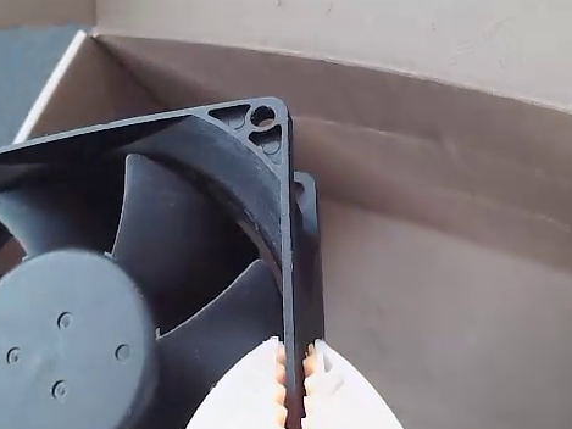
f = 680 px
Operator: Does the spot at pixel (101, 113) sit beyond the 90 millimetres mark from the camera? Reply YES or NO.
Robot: YES.
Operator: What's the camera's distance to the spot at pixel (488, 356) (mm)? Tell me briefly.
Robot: In this image, the depth of the spot at pixel (488, 356) is roughly 198 millimetres.
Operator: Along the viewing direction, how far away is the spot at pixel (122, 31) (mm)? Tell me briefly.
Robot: The depth of the spot at pixel (122, 31) is 186 millimetres.
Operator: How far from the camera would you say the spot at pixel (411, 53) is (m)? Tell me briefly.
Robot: The distance from the camera to the spot at pixel (411, 53) is 0.143 metres.
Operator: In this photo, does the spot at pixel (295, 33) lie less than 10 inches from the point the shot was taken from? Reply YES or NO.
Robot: YES.
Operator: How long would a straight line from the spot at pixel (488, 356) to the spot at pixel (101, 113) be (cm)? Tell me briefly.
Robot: Straight-line distance, the spot at pixel (488, 356) to the spot at pixel (101, 113): 14.6 centimetres.
